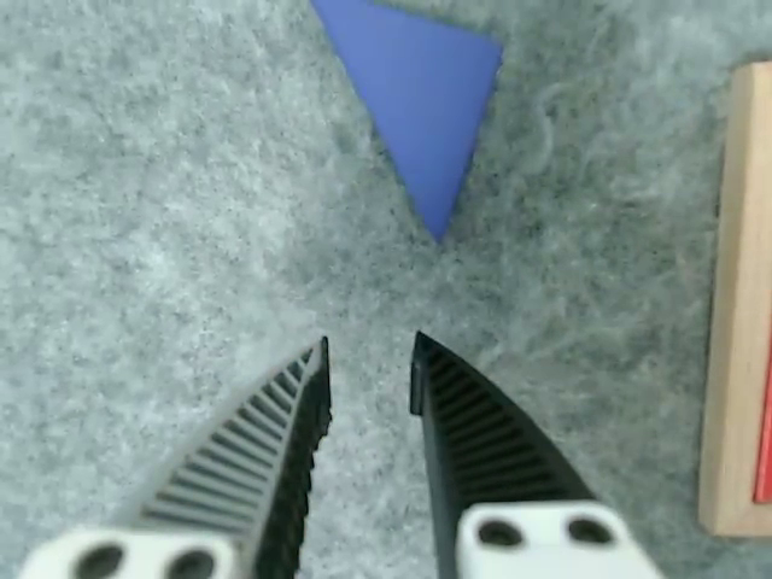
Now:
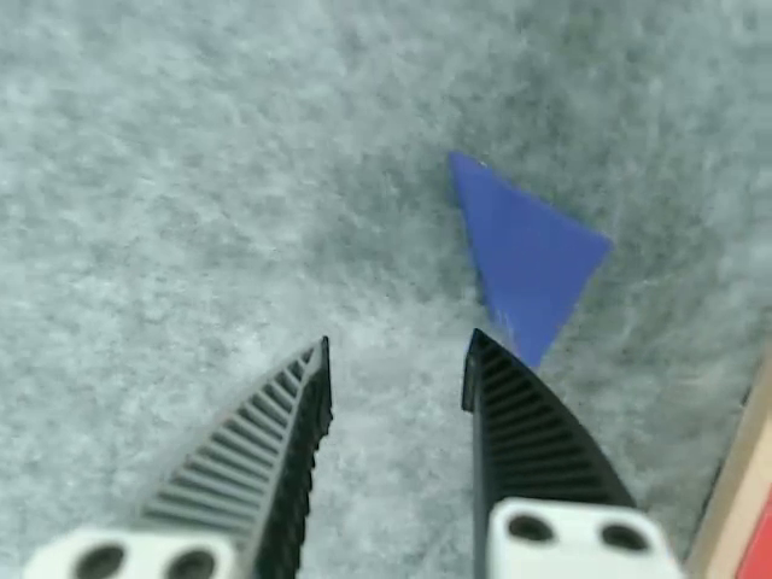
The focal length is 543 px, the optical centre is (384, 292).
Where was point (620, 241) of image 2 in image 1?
[524, 56]
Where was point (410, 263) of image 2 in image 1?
[300, 123]
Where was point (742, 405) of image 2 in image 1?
[715, 218]
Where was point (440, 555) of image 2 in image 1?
[412, 457]
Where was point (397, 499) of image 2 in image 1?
[349, 398]
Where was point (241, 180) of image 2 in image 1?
[110, 70]
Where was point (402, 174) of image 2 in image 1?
[268, 28]
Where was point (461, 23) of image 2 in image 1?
out of view
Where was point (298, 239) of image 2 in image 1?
[179, 120]
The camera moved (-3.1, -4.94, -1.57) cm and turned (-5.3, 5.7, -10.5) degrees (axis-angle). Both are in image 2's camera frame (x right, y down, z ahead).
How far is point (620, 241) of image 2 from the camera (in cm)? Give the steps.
In image 1: (524, 56)
Lens distortion: small
With the camera's turn undone = (524, 56) rotated by (5.3, -5.7, 10.5) degrees = (518, 26)
Shift in y = 26 - 241 = -215 px
Pixels from centre = 26 - 292 = -266 px
Depth = (focal length · move down - pixels from centre · move ahead) / shift = (543 · (-4.94) - (-266) · (-1.57)) / (-215) = (-2682.42 - 417.62) / (-215) = -3100.04 / (-215) = 14.4 cm
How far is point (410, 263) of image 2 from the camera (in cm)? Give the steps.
In image 1: (300, 123)
Lens distortion: small
With the camera's turn undone = (300, 123) rotated by (5.3, -5.7, 10.5) degrees = (279, 44)
Shift in y = 44 - 263 = -219 px
Pixels from centre = 44 - 292 = -248 px
Depth = (focal length · move down - pixels from centre · move ahead) / shift = (543 · (-4.94) - (-248) · (-1.57)) / (-219) = (-2682.42 - 389.36) / (-219) = -3071.78 / (-219) = 14.0 cm
